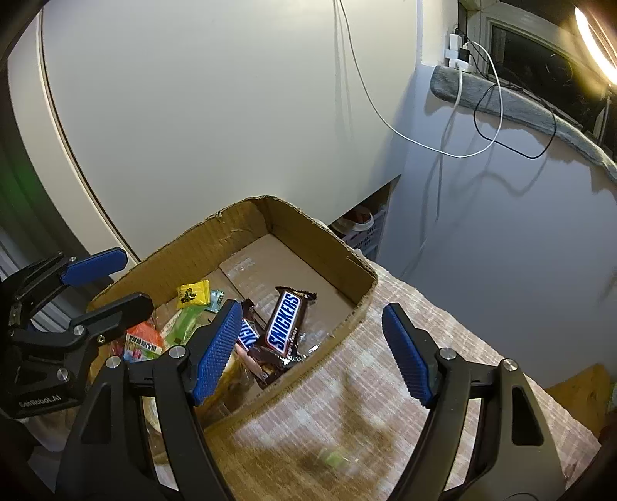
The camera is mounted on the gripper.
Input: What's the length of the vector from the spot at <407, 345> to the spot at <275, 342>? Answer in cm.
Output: Roughly 11.8 cm.
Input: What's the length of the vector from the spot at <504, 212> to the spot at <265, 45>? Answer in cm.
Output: Roughly 58.5 cm.
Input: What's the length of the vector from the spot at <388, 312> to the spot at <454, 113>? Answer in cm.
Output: Roughly 52.3 cm.
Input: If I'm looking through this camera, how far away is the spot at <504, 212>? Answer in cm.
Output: Roughly 42.4 cm.
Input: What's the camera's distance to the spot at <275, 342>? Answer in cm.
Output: Looks like 17.2 cm.
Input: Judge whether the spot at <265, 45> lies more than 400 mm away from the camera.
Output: no
